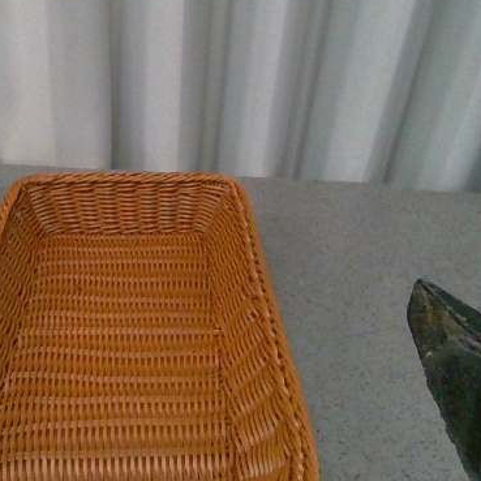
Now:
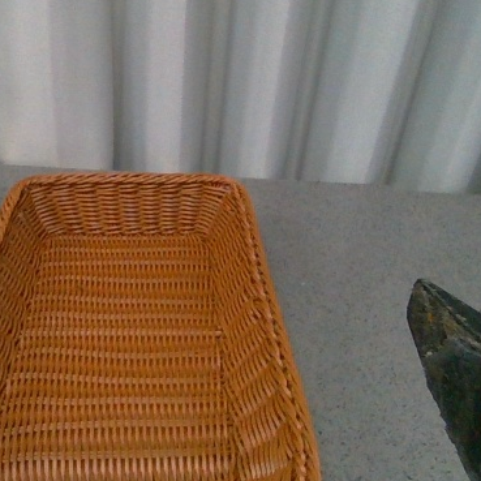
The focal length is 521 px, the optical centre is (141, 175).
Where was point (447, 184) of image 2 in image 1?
[445, 182]
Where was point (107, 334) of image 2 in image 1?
[105, 333]
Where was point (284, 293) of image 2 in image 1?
[283, 292]
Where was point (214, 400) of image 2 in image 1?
[212, 399]
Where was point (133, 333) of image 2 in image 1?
[131, 331]
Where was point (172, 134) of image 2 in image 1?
[170, 133]
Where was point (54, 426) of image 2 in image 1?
[52, 426]
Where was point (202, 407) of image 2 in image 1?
[200, 406]
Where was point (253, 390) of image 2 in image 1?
[251, 388]
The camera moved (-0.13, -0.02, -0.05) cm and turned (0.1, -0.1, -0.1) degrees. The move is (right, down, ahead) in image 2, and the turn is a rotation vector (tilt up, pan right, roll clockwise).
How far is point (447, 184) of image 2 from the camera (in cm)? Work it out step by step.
In image 1: (445, 182)
Lens distortion: small
With the camera's turn undone = (445, 182) rotated by (-0.1, 0.1, 0.1) degrees = (446, 183)
Disparity in x = 446 - 447 = -1 px, too small to triangulate
Depth by eye ≈ 67.4 cm
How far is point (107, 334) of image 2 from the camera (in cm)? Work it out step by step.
In image 1: (105, 333)
Lens distortion: small
With the camera's turn undone = (105, 333) rotated by (-0.1, 0.1, 0.1) degrees = (106, 334)
Disparity in x = 106 - 107 = -1 px, too small to triangulate
Depth by eye ≈ 43.8 cm
